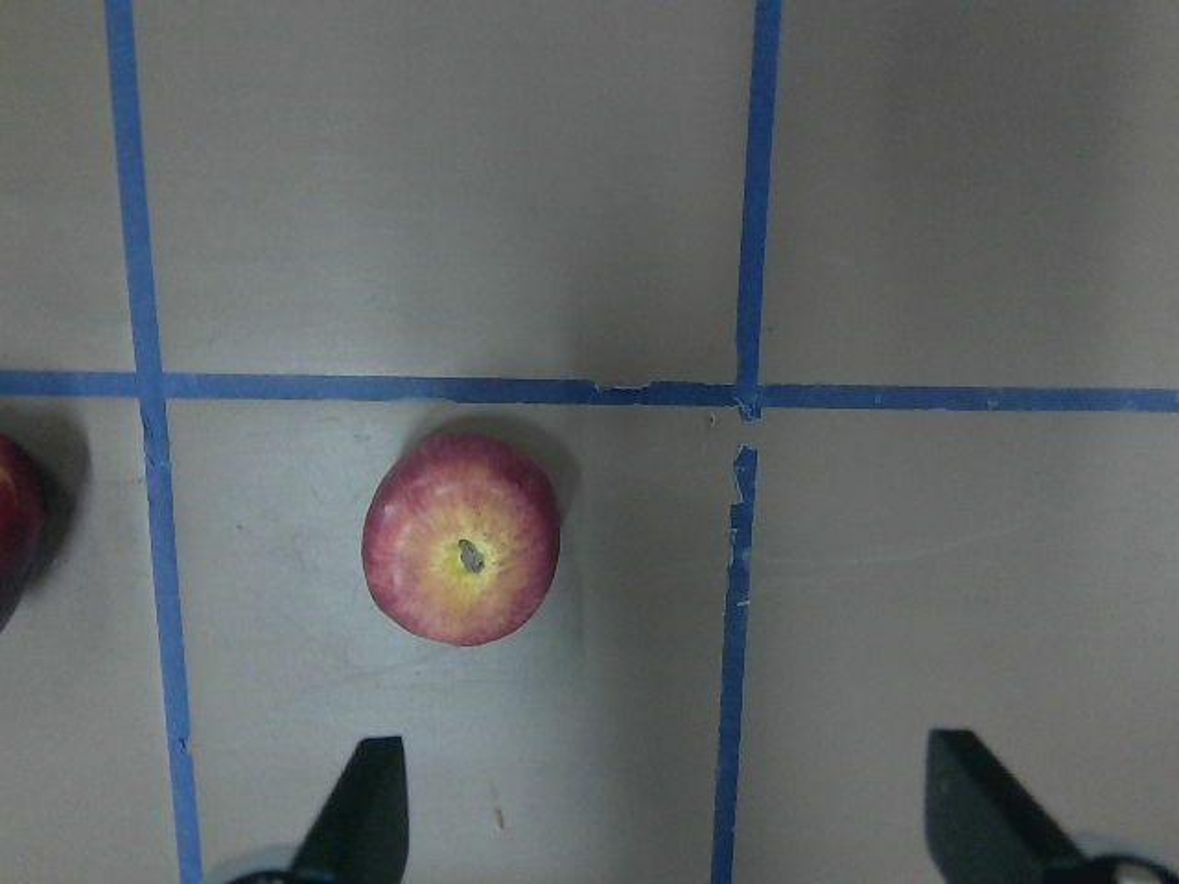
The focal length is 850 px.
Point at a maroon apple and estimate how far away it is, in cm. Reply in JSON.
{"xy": [461, 544], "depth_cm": 29.8}
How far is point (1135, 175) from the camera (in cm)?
34.3
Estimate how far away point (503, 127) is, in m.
0.326
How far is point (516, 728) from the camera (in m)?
0.380
